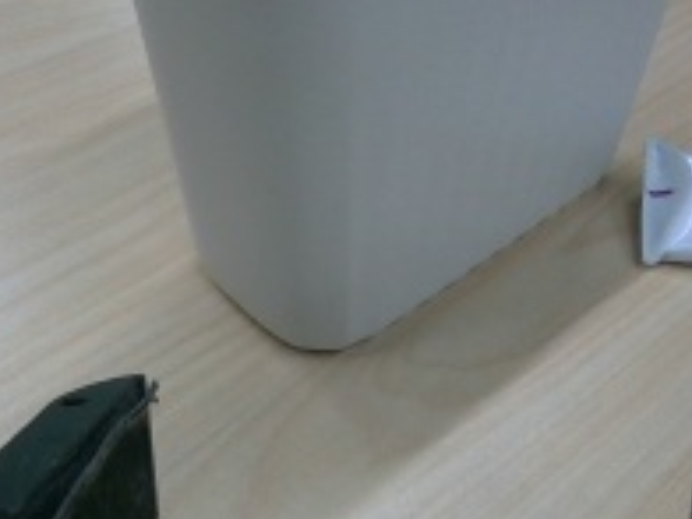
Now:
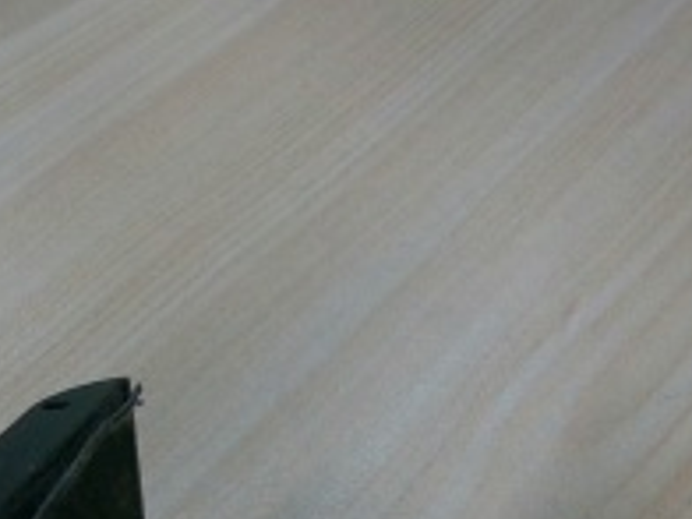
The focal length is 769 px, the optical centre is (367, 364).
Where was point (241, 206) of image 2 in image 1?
out of view
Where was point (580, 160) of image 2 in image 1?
out of view
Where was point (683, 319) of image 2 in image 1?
out of view
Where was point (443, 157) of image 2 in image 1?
out of view
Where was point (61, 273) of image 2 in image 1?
out of view
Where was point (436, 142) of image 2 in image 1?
out of view
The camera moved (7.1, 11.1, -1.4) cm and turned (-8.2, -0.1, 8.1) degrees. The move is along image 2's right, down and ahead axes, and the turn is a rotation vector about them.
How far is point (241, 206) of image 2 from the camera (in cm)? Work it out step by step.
Match in image 1: out of view, so can't triangulate
Estimated depth ≈ 15.9 cm
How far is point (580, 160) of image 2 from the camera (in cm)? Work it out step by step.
Match in image 1: out of view, so can't triangulate
Estimated depth ≈ 16.0 cm
